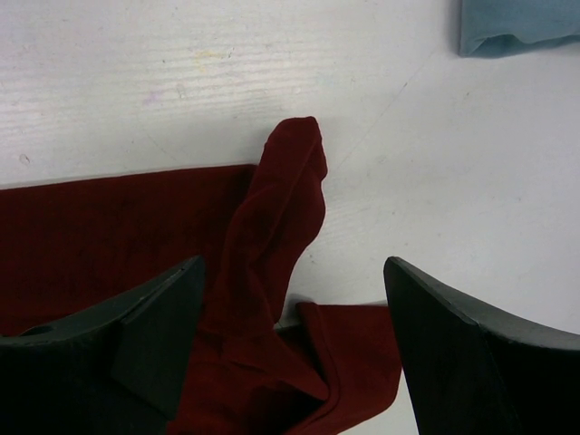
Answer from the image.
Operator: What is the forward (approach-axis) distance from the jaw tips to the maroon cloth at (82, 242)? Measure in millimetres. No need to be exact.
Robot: 40
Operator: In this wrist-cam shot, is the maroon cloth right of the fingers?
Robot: No.
